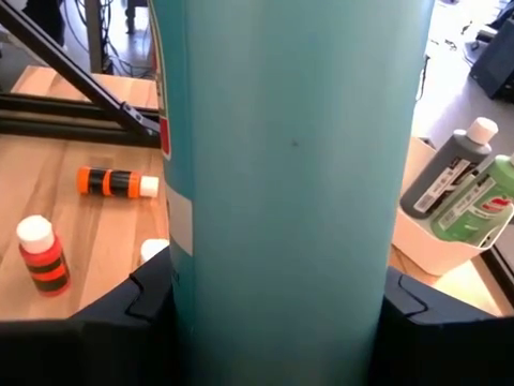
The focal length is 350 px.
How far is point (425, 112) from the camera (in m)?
2.534
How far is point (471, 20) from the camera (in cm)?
375.8
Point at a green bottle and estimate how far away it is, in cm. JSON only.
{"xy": [505, 178], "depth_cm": 41.7}
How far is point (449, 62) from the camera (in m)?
3.295
